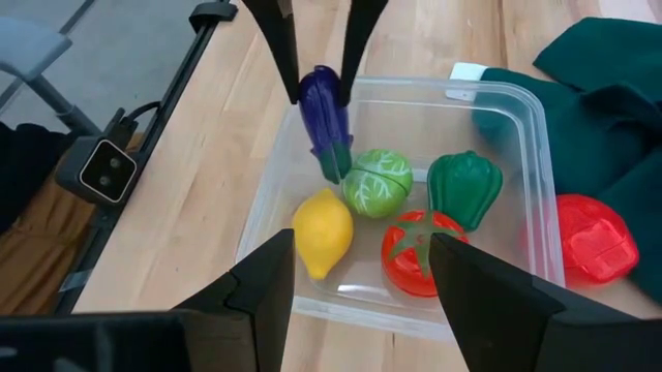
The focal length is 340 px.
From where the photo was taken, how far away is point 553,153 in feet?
0.804

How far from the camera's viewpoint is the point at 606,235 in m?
0.187

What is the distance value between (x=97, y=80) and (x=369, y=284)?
6.035ft

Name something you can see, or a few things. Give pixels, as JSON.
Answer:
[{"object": "tupperware", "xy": [518, 186]}]

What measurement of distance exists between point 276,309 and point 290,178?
21.9 cm

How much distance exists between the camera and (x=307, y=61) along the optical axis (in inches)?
14.40

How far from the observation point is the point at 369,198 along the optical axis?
23.0 cm

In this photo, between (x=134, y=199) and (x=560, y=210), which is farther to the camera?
(x=134, y=199)

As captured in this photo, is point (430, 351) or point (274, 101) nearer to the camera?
point (430, 351)

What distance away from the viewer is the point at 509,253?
0.238 metres

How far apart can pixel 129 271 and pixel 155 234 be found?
0.035 metres

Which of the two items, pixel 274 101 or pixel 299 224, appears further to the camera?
pixel 274 101

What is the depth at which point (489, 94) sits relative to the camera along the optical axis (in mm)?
225

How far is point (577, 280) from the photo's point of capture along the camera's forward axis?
19.2 centimetres

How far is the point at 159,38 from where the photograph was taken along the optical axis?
1.661 meters

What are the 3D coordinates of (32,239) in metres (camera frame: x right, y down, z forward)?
(-0.435, 0.075, 0.489)

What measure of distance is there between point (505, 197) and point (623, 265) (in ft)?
0.283

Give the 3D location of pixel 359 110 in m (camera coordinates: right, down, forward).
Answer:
(0.029, -0.074, 0.321)
